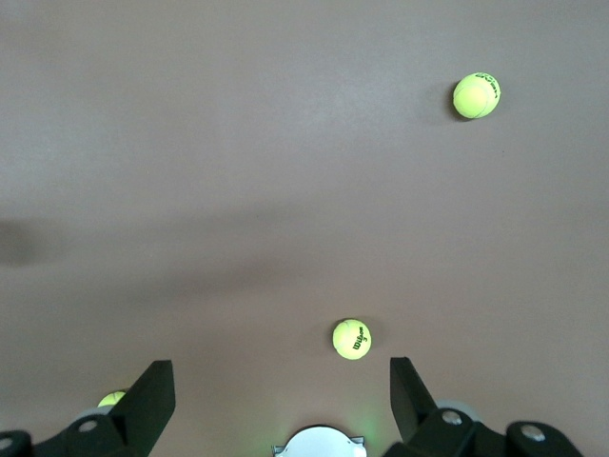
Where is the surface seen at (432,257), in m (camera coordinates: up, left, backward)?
(-0.049, -0.226, -0.662)

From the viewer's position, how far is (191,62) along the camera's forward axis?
1.904 ft

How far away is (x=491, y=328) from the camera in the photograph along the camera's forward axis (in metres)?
0.696

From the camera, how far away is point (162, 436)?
2.417 feet

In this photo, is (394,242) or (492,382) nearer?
(394,242)

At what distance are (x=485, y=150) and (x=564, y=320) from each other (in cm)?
36.6

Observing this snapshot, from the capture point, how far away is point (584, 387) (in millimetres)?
727

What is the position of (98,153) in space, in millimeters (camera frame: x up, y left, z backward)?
(127, 348, -611)

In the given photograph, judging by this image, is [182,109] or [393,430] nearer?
[182,109]

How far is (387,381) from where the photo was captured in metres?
0.719

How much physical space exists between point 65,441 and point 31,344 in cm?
75.9

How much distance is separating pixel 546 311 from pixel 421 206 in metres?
0.325

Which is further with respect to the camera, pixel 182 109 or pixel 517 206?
pixel 517 206

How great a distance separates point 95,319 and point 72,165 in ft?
0.926

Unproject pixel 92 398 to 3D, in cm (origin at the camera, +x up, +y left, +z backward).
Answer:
(-33.0, 41.9, -71.5)

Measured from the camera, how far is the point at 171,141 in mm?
608

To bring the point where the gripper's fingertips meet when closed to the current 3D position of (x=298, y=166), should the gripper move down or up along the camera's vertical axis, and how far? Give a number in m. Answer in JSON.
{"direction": "up", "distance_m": 0.167}

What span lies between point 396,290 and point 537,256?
263mm

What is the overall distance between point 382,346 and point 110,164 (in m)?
0.584

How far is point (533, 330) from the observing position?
2.290 ft

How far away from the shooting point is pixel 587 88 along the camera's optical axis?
59.9 centimetres

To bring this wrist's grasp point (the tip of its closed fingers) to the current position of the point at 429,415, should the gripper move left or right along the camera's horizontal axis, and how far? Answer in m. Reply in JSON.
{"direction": "right", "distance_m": 0.048}

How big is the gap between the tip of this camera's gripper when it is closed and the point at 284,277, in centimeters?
50.3

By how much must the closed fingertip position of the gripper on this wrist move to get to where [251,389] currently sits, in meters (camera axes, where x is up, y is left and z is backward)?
(-0.253, 0.097, -0.553)

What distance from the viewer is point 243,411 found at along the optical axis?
728 millimetres
